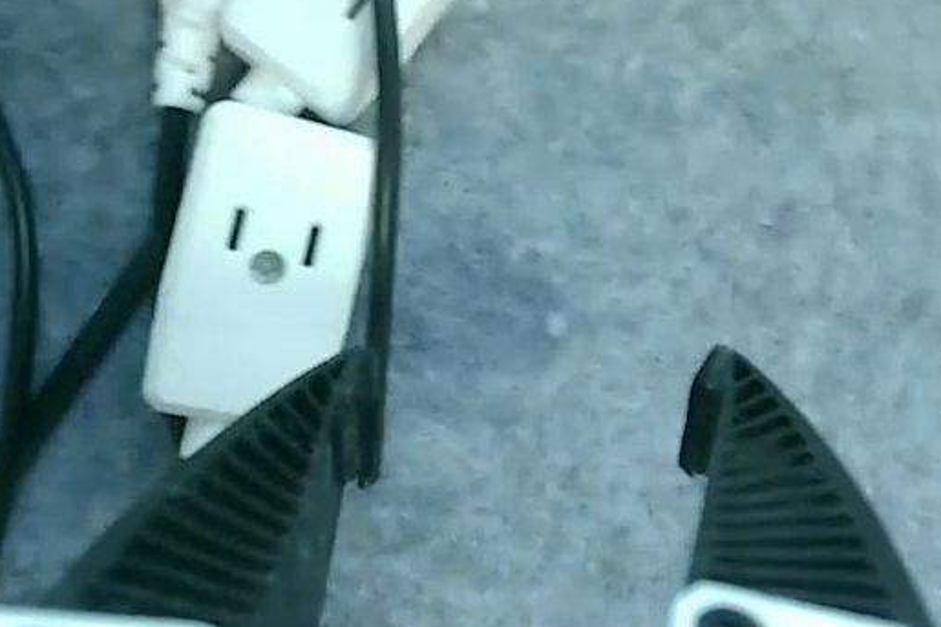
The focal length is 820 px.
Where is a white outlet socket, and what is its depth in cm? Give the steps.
Position in the image: (264, 269)
Endpoints: (171, 250), (353, 295)
Size in the image = sqrt((353 - 171)^2 + (295 - 250)^2) = 187 px
Physical size ≈ 2.8 cm
Depth = focal length * physical size / size in the image = 820 * 2.8 / 187 = 12.3 cm
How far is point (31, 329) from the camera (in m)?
0.142
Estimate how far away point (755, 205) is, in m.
0.158
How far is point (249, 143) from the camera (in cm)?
12.6
